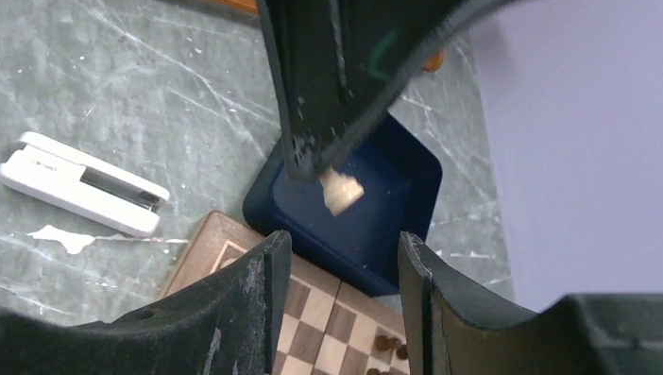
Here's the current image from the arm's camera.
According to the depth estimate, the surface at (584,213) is 55.9 centimeters from the camera.
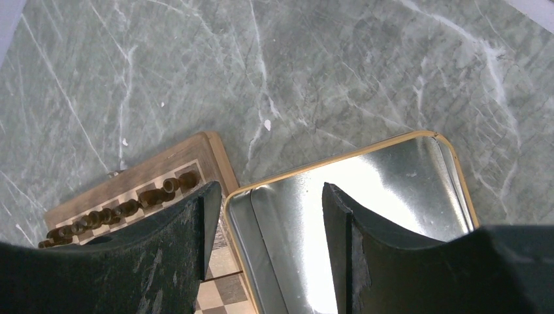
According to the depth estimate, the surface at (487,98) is 21.8 centimeters from the camera.
